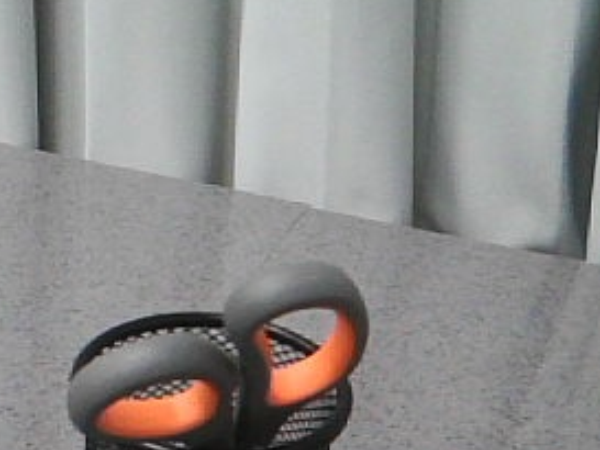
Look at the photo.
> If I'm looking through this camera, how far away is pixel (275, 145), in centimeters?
Roughly 74.2 centimeters.
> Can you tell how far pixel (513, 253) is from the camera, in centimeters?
Roughly 70.1 centimeters.
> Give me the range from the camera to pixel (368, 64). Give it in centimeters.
Roughly 70.4 centimeters.
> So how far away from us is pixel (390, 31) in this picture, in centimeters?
Roughly 70.1 centimeters.
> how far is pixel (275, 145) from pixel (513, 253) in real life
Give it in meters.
Roughly 0.174 meters.
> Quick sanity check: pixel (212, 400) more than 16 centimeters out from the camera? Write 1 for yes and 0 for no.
1
